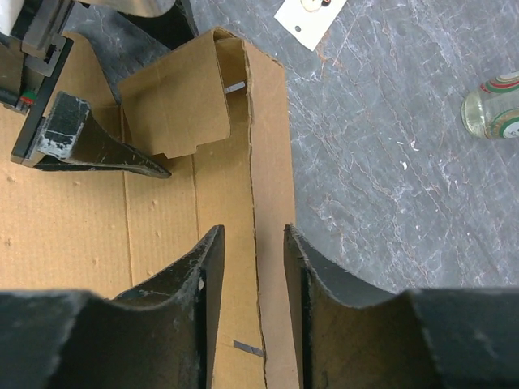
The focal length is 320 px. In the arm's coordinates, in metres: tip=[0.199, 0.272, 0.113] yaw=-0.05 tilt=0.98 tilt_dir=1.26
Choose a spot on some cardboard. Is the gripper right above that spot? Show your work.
Cardboard: at (98, 231)
Going straight down, the gripper lands at: (253, 233)
Gap right in the picture ≈ -0.075 m
Gap up in the picture ≈ -0.003 m
Picture right, in the arm's axes = (cos(yaw), sin(yaw)) = (cos(-0.05), sin(-0.05)) = (0.999, -0.050)
Picture up, in the arm's axes = (-sin(yaw), cos(yaw)) = (0.050, 0.999)
Move = gap right * picture right + gap up * picture up = -0.075 * (0.999, -0.050) + (-0.003) * (0.050, 0.999) = (-0.075, 0.001) m
New position = tip + move = (0.199, 0.272) + (-0.075, 0.001) = (0.124, 0.273) m
Length of the move = sqrt((-0.075)^2 + 0.001^2) = 0.075 m
Lined up (within 0.02 m)? 0.075 >= 0.02, so no
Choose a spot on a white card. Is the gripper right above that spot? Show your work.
White card: at (309, 26)
Going straight down, the gripper lands at: (253, 233)
Gap right in the picture ≈ 0.090 m
Gap up in the picture ≈ 0.175 m
Picture right, in the arm's axes = (cos(yaw), sin(yaw)) = (cos(-0.05), sin(-0.05)) = (0.999, -0.050)
Picture up, in the arm's axes = (-sin(yaw), cos(yaw)) = (0.050, 0.999)
Move = gap right * picture right + gap up * picture up = 0.090 * (0.999, -0.050) + 0.175 * (0.050, 0.999) = (0.099, 0.170) m
New position = tip + move = (0.199, 0.272) + (0.099, 0.170) = (0.298, 0.442) m
Length of the move = sqrt(0.099^2 + 0.170^2) = 0.197 m
Lined up (within 0.02 m)? 0.197 >= 0.02, so no
